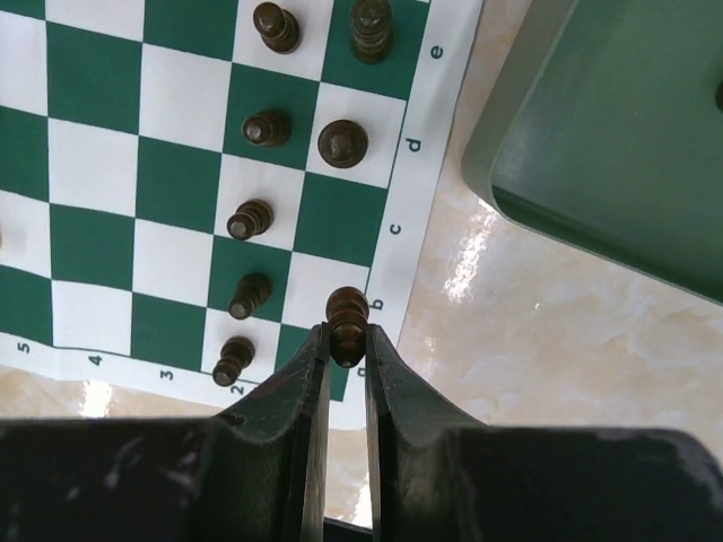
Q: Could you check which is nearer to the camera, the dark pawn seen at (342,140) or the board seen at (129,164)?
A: Pretty sure it's the dark pawn.
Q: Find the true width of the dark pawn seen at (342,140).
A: 0.6 inches wide.
